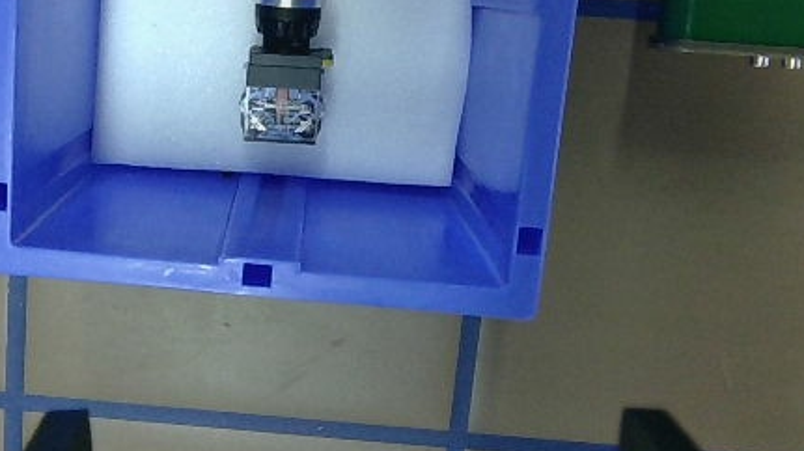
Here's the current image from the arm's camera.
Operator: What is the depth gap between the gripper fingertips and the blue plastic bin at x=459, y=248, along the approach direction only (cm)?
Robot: 18.3
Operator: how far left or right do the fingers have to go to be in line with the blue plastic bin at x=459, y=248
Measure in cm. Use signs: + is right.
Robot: 5.1
